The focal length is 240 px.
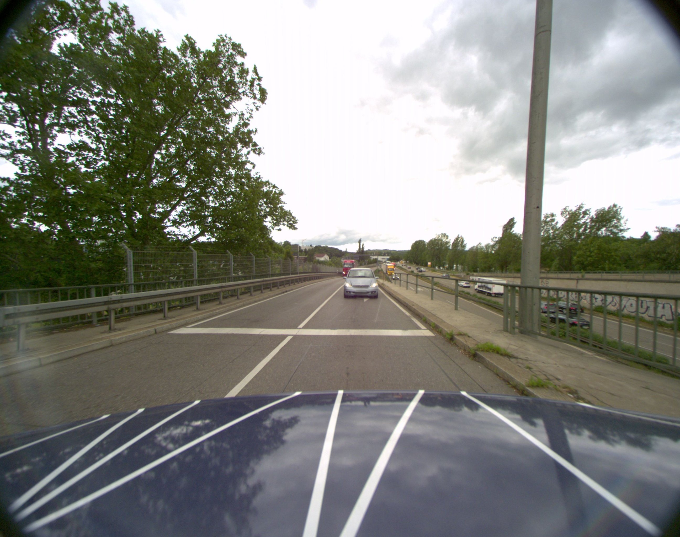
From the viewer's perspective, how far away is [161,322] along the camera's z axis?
6624 millimetres

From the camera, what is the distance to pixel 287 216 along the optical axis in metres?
20.3

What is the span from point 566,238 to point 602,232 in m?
11.4

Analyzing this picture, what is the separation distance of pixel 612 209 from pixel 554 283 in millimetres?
26940

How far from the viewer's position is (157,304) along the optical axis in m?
6.36

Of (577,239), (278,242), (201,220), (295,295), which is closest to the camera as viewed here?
(201,220)

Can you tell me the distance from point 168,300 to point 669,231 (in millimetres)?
60389

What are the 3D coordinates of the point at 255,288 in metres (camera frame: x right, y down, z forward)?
(-4.98, 1.00, 13.92)

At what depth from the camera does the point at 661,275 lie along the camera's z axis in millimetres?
32314

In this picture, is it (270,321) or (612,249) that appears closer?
(270,321)

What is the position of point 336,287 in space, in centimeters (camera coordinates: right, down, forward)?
(-42, 137, 2044)

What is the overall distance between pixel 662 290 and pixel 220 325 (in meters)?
44.8

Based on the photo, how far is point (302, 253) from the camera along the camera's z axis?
23064 millimetres

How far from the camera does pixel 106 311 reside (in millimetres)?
5211

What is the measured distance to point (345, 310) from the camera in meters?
9.36

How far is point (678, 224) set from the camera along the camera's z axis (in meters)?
34.1

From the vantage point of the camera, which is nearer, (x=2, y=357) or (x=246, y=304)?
(x=2, y=357)

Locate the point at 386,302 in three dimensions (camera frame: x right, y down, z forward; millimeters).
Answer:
(2090, 1445, 11103)

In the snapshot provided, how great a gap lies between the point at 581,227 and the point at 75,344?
249 ft

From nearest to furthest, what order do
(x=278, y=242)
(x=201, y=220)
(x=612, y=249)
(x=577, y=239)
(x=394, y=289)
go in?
(x=201, y=220), (x=394, y=289), (x=278, y=242), (x=612, y=249), (x=577, y=239)

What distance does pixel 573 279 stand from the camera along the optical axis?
38.6 meters

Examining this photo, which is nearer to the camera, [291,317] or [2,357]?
[2,357]

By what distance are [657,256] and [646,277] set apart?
3.43 metres
